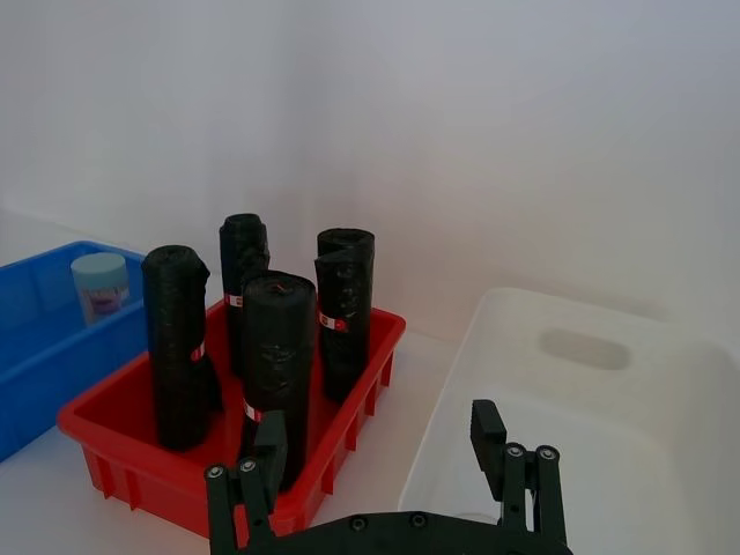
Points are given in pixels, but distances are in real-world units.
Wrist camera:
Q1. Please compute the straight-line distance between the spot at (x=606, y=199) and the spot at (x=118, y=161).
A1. 61.5 centimetres

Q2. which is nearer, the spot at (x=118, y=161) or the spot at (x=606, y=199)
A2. the spot at (x=606, y=199)

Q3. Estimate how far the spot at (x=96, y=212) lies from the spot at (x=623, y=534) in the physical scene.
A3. 75.6 centimetres

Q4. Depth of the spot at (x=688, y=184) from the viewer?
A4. 39.0 centimetres

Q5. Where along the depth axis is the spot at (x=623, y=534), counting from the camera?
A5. 32.3 centimetres

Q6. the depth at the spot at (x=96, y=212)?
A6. 68.9 centimetres

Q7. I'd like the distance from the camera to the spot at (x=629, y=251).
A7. 42.9 centimetres

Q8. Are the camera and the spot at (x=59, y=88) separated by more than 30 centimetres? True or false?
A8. true

